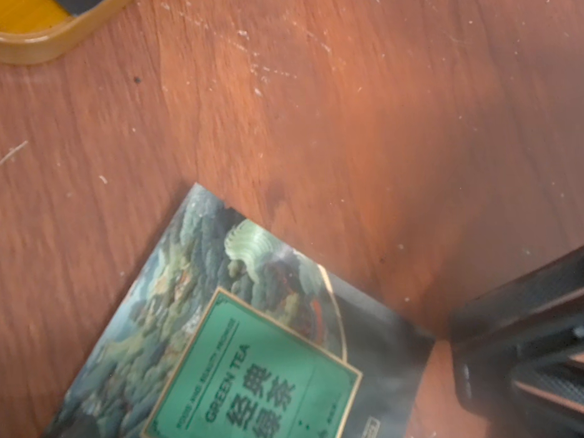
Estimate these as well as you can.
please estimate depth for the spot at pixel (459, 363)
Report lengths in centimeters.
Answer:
Roughly 12.4 centimeters.
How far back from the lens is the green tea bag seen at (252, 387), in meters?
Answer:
Roughly 0.123 meters.
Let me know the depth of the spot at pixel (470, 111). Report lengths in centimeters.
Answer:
Roughly 19.4 centimeters.
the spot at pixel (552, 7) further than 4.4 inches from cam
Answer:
Yep.
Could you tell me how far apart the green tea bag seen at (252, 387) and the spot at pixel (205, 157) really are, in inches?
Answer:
Roughly 2.6 inches.
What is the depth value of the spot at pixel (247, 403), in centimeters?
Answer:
Roughly 12.1 centimeters.
